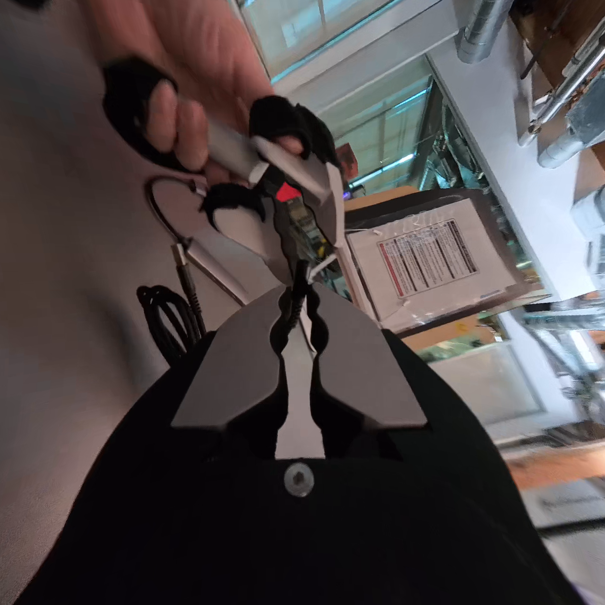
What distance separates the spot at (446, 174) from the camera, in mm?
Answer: 4029 mm
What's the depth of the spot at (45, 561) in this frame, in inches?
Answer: 1.7 in
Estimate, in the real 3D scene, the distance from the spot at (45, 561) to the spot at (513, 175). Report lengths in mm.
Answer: 3434 mm
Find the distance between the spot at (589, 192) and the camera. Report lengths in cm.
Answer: 228.5 cm
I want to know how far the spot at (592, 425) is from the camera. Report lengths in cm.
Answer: 309.1 cm
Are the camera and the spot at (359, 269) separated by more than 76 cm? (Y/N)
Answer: N
